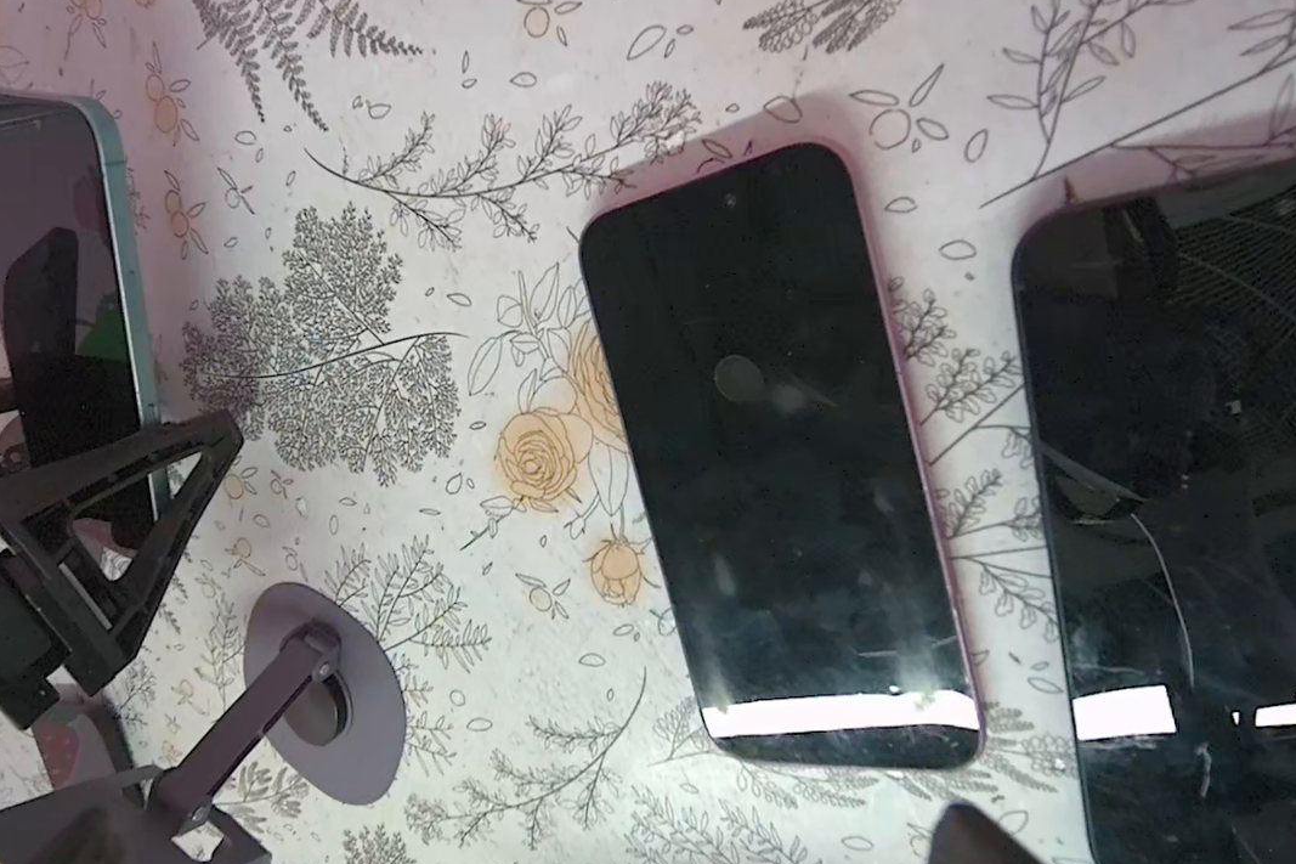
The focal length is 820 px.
the phone located at column 731, row 282 measured length: 0.15 m
the phone located at column 731, row 282_width: 0.07 m
